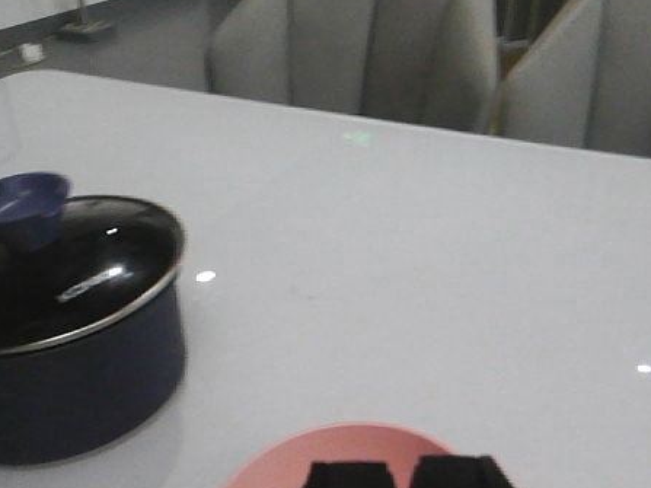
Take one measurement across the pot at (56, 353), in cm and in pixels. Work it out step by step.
Real size ≈ 17.1 cm
Opposite edges: (54, 175), (54, 459)
Size in pixels = 459 − 175 = 284 px
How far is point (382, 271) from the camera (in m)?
0.622
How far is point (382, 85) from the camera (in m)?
1.200
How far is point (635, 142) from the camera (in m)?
1.077
